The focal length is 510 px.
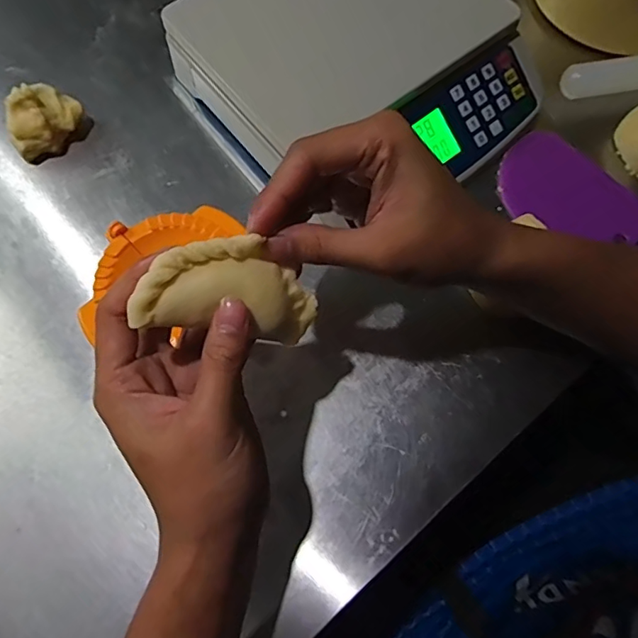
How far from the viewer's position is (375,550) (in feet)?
1.020

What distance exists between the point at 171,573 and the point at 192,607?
0.058ft

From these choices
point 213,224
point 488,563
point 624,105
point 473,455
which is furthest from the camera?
point 488,563

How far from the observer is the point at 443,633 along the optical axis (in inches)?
19.70

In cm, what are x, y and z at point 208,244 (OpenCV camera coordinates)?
(-5.0, -3.4, 23.3)

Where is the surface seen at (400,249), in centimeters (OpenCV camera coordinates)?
(3.8, -3.3, 24.2)

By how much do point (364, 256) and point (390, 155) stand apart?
0.157ft

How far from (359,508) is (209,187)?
26.5 centimetres

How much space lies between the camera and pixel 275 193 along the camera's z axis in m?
0.233

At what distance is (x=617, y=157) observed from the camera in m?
0.408

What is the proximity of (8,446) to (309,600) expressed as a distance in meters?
0.217

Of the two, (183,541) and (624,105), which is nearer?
(183,541)

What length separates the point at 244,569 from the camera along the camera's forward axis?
0.246m

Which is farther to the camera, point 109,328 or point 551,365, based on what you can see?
point 551,365

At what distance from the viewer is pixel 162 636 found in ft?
0.731

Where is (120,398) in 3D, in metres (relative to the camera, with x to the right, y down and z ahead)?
(-0.090, 0.036, 0.234)

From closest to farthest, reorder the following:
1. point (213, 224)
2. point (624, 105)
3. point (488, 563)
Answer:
point (213, 224) < point (624, 105) < point (488, 563)

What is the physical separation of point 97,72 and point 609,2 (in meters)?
0.435

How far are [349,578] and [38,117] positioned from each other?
0.392 meters

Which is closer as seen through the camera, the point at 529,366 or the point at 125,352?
the point at 125,352

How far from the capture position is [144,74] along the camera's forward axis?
440mm

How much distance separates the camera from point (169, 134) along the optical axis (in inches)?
16.69

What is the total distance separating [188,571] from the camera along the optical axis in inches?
8.85
